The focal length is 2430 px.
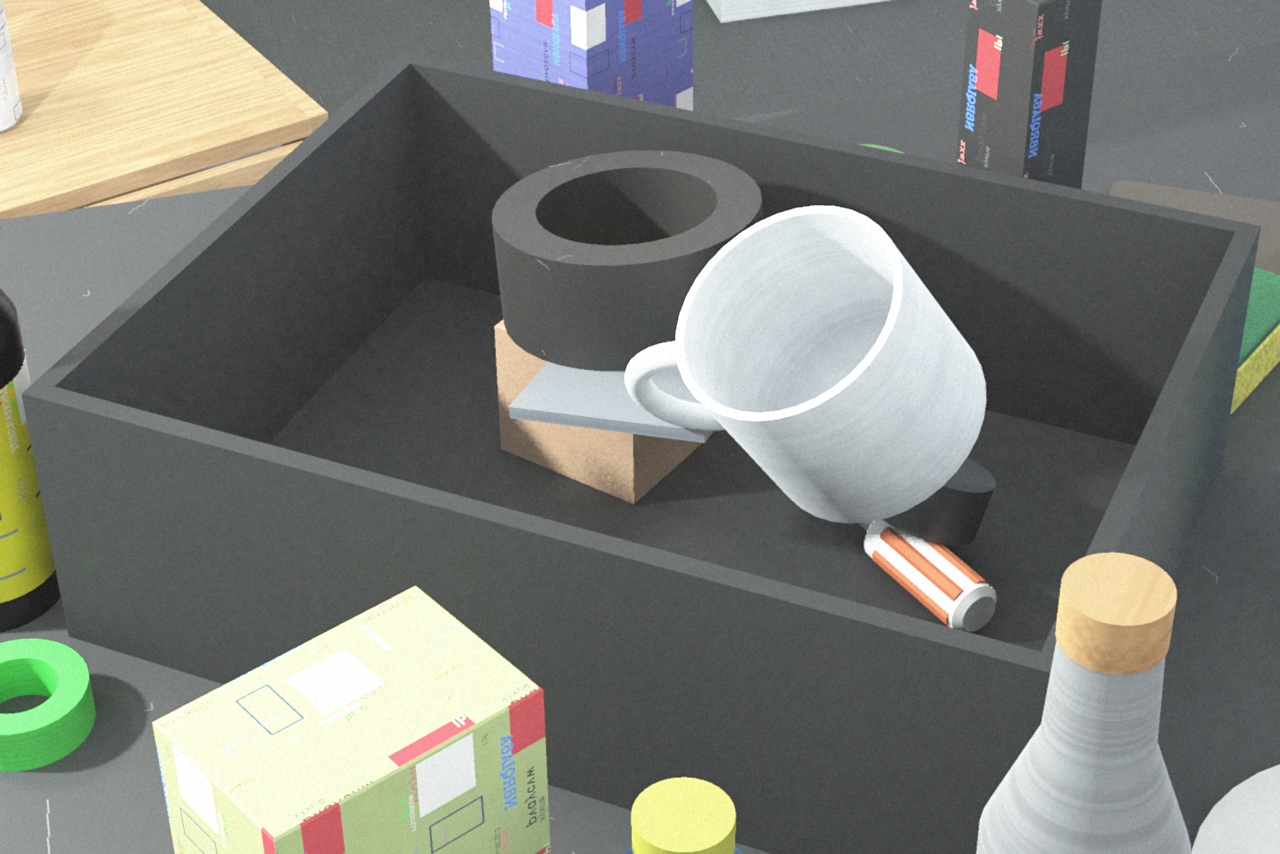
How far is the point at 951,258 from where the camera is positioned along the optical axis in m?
1.06

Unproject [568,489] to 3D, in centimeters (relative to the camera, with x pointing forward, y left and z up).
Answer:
(105.2, 3.1, -2.7)

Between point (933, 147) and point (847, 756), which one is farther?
point (933, 147)

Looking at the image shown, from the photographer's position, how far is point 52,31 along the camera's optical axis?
216.5 centimetres

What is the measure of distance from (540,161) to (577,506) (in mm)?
177

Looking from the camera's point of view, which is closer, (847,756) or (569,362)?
(847,756)

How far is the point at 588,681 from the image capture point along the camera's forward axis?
86.9 centimetres

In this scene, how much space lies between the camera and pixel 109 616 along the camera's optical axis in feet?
3.16

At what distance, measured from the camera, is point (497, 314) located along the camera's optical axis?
3.818 ft

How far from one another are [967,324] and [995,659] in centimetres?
31.6

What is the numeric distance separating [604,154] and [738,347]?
172 mm

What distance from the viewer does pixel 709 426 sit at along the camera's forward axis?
0.93 meters

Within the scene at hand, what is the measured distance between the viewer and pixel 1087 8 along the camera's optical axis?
40.48 inches

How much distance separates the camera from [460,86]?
44.00 inches

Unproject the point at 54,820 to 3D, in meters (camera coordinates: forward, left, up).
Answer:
(0.897, 0.216, -0.145)

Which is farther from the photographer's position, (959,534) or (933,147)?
(933,147)

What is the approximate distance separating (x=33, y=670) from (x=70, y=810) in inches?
2.73

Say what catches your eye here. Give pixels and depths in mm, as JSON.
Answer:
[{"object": "screwdriver", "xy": [932, 576], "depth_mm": 968}]
